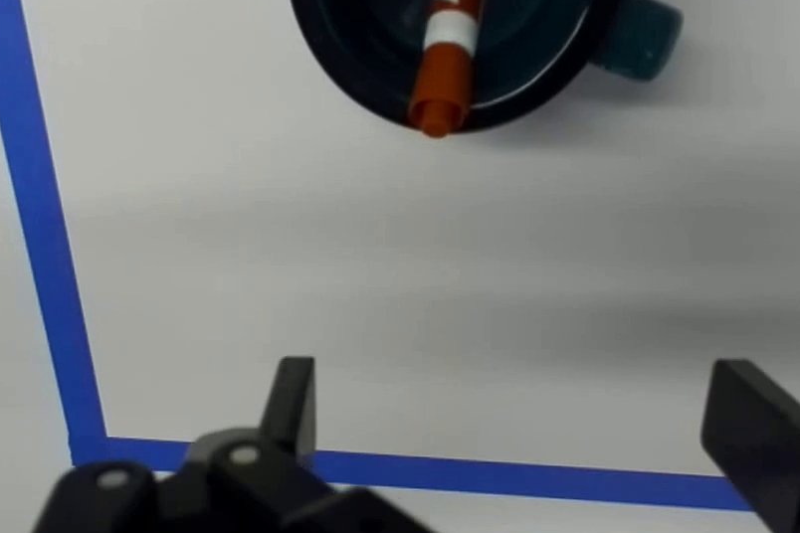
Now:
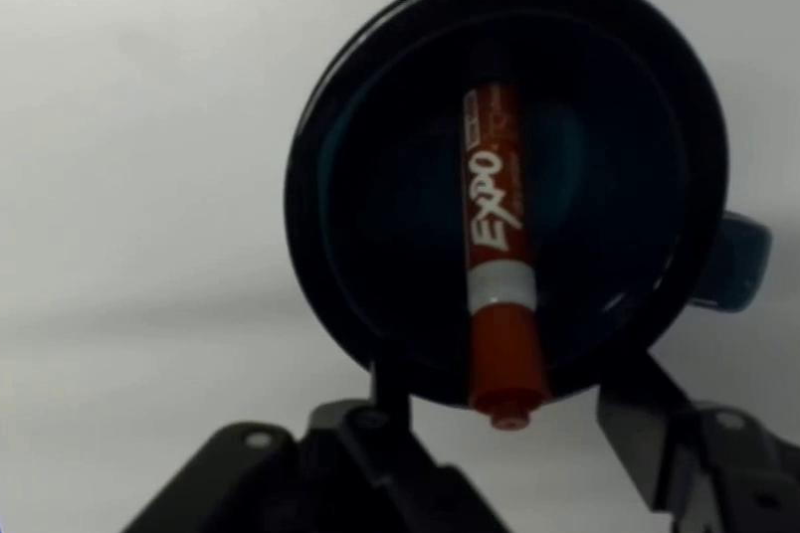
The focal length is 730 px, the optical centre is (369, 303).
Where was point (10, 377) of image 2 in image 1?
[79, 106]
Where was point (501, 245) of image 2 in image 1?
out of view
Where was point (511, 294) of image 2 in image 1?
[454, 37]
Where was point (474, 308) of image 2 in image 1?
[426, 46]
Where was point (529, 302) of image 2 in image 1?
[469, 46]
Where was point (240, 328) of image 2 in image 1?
[263, 84]
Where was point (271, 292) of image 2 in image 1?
[291, 55]
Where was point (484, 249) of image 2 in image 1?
[441, 1]
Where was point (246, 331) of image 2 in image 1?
[268, 87]
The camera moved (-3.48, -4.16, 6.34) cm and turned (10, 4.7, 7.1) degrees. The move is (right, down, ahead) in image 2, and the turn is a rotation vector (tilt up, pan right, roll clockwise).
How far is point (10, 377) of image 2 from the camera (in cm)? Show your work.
Match in image 1: (79, 106)
Lens distortion: small
Without the rotation = (79, 106) rotated by (-10, -4.7, -7.1) degrees = (1, 274)
Parallax in y = 274 - 377 = -103 px
Pixels from centre = 274 - 303 = -29 px
Depth = (focal length * move down - pixels from centre * move ahead) / parallax = (730 * (-4.16) - (-29) * 6.34) / (-103) = (-3036.8 - (-183.86)) / (-103) = -2852.94 / (-103) = 27.7 cm
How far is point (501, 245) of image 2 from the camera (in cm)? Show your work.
Match in image 1: out of view, so can't triangulate
Estimated depth ≈ 18.2 cm
